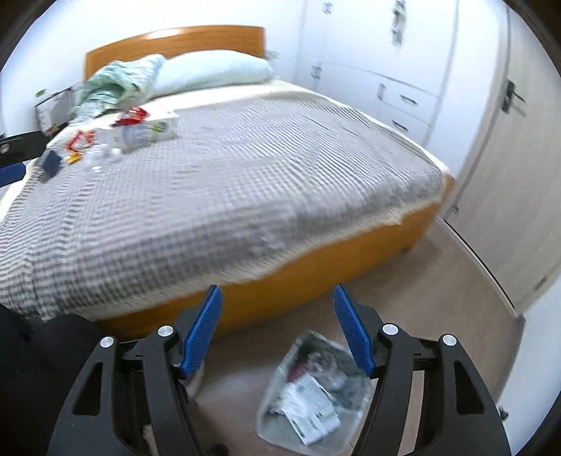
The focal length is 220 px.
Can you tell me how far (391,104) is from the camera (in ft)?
3.82

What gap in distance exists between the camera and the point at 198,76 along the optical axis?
1.05 m

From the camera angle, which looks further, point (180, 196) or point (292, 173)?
point (292, 173)

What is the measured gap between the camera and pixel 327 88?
1638mm

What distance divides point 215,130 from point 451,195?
1331 mm

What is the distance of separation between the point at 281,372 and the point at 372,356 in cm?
40.5

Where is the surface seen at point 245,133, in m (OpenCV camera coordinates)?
(-0.090, -0.262, 0.526)

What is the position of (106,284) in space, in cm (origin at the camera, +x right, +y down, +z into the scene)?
(-24.4, 7.4, 22.7)

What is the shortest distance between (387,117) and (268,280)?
4.814 feet

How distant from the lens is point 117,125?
366 millimetres

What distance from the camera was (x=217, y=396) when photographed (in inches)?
18.03

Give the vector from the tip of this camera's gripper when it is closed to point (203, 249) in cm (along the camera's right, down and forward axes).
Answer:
(-10.5, -1.3, 15.7)

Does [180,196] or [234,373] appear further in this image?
[234,373]

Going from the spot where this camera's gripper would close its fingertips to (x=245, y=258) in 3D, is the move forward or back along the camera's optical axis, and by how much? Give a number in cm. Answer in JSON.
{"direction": "forward", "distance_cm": 19.2}

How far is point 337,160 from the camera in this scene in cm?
46.2

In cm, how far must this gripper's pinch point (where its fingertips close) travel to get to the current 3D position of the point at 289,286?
35.7

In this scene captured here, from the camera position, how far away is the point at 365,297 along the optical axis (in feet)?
2.43

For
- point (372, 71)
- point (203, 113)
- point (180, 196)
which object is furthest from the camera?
point (372, 71)

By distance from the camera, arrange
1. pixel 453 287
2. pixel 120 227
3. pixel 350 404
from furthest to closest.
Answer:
pixel 453 287 > pixel 350 404 > pixel 120 227

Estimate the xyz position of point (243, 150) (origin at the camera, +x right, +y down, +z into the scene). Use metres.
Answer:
(-0.077, -0.178, 0.443)

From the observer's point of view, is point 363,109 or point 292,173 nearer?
point 292,173

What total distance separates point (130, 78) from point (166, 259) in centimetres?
118.0

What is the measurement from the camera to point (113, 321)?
279 mm

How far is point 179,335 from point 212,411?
0.59 meters

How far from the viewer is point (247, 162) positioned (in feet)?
1.32

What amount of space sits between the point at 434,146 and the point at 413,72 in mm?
521

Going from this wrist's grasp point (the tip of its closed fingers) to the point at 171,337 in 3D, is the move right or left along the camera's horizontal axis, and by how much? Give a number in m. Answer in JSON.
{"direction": "left", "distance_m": 0.043}
